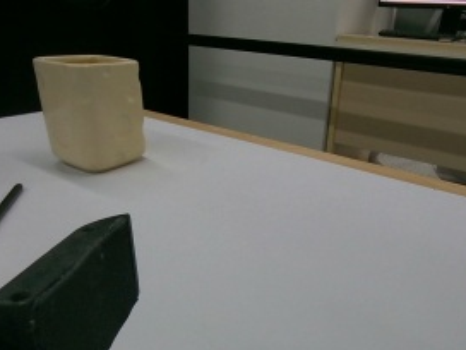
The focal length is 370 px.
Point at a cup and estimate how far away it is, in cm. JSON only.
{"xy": [89, 86], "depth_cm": 35.4}
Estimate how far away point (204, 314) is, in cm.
21.7
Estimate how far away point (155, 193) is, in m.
0.361
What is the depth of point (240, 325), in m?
0.212
